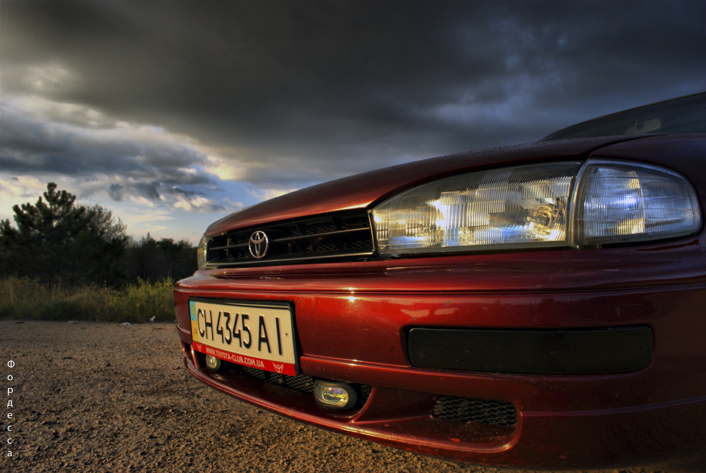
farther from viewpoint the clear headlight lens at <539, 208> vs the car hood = the car hood
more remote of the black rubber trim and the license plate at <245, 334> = the license plate
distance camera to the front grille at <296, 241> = 44.2in
